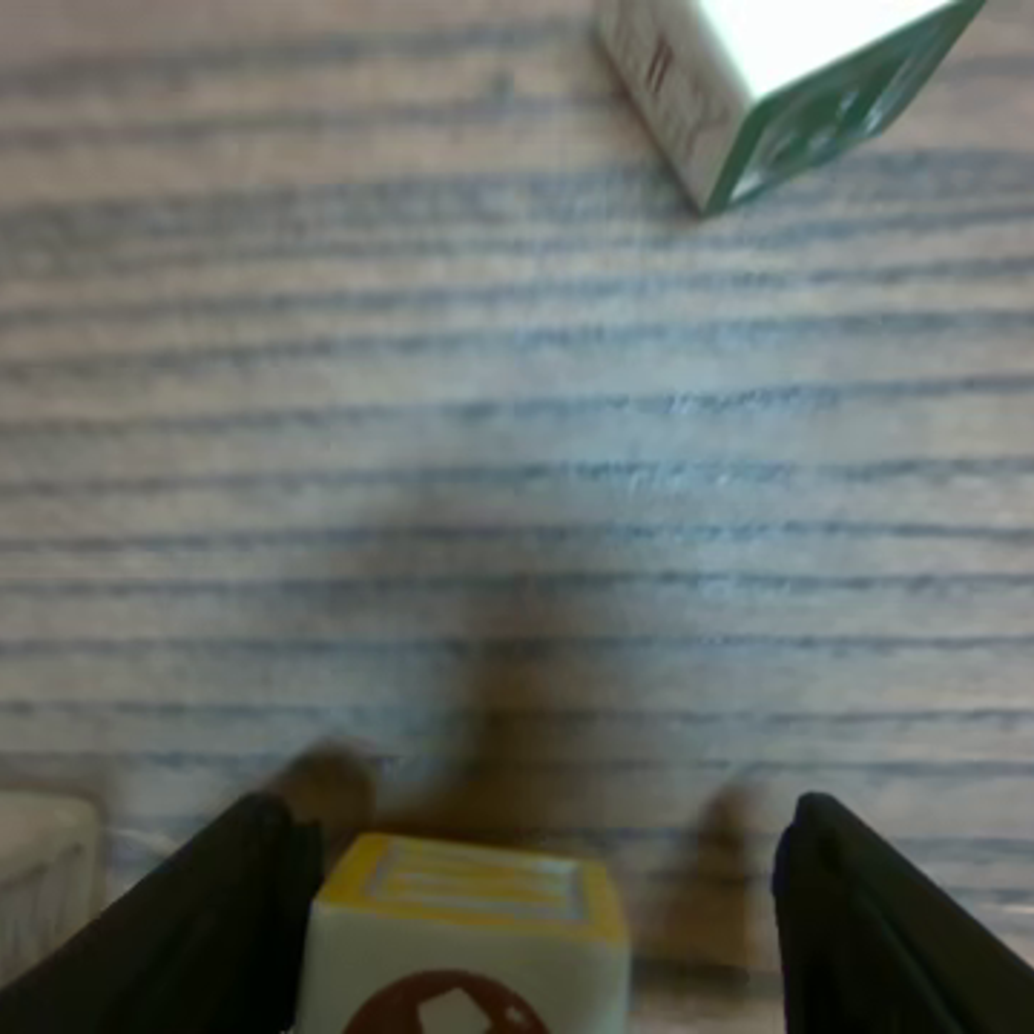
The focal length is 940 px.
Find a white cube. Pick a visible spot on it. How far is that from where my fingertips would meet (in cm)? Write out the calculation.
Where the fingertips would meet: pixel (506, 848), depth ≈ 9.5 cm
White cube: pixel (466, 934), depth ≈ 7.7 cm
Ahead = object depth - fingertip depth = 7.7 - 9.5 = -1.8 cm
Right of the fingertips ≈ -0.3 cm
Down from the fingertips ≈ 0.1 cm
Total distance = sqrt(ahead^2 + right^2 + down^2) = sqrt((-1.8)^2 + (-0.3)^2 + 0.1^2) = 1.8 cm
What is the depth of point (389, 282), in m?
0.121
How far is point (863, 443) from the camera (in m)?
0.118
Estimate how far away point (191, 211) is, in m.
0.123
